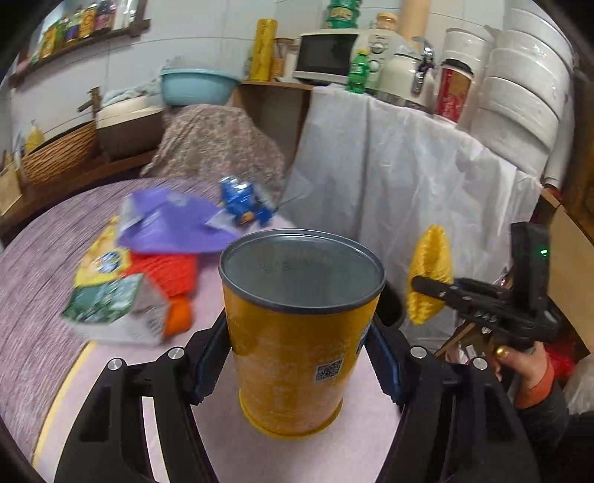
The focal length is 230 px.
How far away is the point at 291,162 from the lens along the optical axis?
3.554 feet

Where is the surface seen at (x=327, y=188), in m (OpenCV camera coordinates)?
(0.094, -0.186, 0.692)

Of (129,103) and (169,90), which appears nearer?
(129,103)

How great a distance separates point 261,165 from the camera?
2.931ft

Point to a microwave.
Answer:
(327, 57)

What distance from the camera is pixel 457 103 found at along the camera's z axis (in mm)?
349

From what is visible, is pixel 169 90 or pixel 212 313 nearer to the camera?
pixel 212 313

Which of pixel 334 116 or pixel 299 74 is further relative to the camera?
pixel 299 74

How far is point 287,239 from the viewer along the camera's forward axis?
0.109 m

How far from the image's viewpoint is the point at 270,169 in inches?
37.01

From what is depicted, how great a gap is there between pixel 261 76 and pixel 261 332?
1151 millimetres

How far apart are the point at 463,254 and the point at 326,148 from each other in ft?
1.594

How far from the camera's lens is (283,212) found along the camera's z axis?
0.867 metres

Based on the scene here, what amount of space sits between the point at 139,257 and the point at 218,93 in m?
0.766

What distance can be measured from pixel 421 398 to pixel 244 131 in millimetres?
886

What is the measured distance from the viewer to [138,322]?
13.0 cm

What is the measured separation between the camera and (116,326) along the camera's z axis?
0.123 m

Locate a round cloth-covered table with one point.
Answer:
(40, 297)

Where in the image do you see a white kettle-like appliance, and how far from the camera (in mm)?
(404, 74), 414 mm

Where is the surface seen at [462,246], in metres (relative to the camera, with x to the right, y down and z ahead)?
(0.371, -0.005, 0.417)
